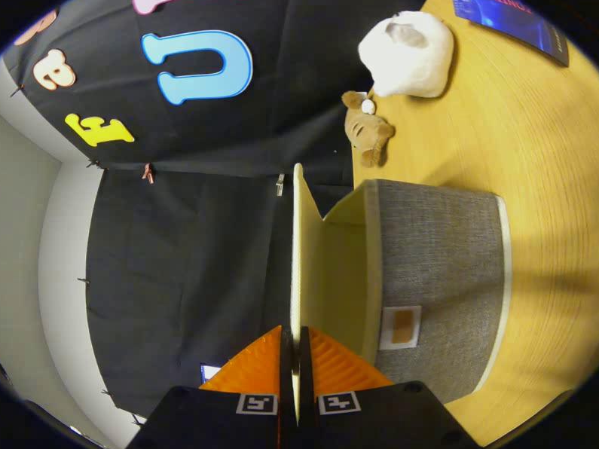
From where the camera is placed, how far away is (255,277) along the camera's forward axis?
102.3 cm

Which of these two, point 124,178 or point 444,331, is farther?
point 124,178

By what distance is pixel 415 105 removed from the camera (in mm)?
378

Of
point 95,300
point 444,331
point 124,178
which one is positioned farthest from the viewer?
point 124,178

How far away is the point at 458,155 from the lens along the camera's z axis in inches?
11.19

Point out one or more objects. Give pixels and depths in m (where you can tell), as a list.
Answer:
- grey fabric storage box (441,276): 0.170 m
- blue booklet (501,9)
- wooden table (554,171)
- white plush toy (407,54): 0.223 m
- small brown plush bear (367,129): 0.490 m

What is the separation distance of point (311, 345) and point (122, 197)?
146.8 cm

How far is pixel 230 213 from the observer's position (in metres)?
1.10

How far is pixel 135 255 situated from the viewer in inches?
41.32

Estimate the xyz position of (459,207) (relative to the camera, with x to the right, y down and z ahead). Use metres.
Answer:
(0.144, -0.018, 0.189)

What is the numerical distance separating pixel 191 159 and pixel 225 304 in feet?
2.66

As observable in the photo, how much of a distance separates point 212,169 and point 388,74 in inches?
40.51

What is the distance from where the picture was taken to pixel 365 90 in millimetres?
636

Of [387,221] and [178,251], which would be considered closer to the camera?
[387,221]

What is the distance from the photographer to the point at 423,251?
0.17 meters

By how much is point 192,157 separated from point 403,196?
1156 millimetres

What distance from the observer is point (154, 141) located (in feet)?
3.04

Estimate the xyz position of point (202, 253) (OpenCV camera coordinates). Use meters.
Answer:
(-0.438, 0.150, 1.051)
